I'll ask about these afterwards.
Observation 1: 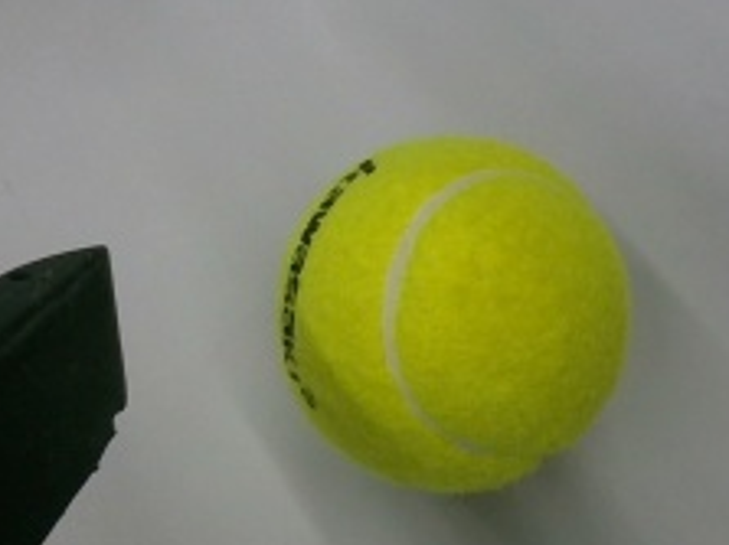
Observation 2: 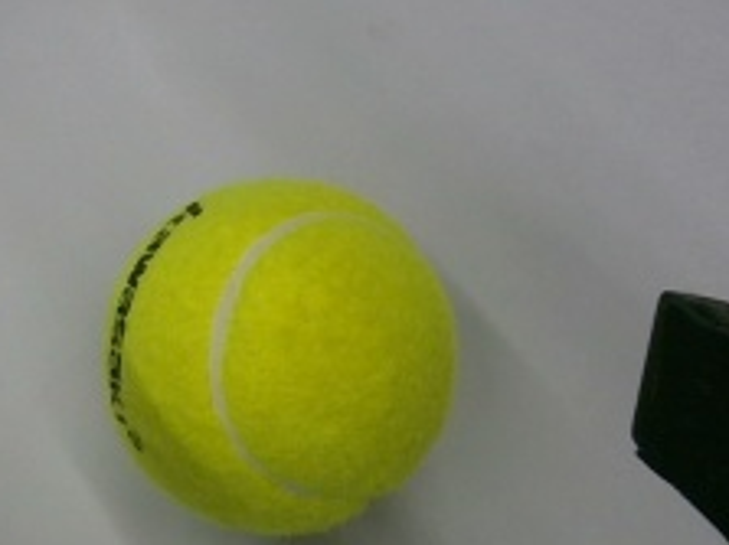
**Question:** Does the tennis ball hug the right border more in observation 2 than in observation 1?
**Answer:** no

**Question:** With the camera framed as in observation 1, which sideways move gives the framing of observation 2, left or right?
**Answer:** right

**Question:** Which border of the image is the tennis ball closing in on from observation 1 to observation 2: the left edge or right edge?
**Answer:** left edge

